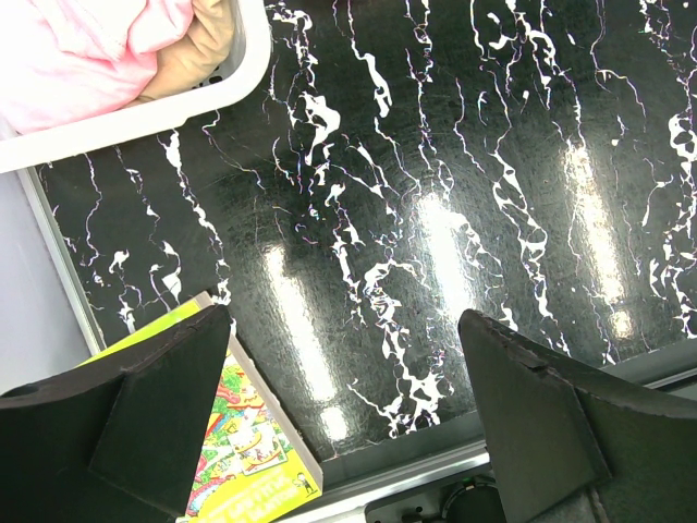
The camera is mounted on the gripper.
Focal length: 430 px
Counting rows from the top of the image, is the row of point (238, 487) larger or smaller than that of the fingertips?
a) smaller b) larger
b) larger

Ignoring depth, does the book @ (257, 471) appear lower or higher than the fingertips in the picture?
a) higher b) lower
b) lower

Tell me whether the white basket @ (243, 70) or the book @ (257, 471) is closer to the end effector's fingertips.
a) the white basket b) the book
a) the white basket

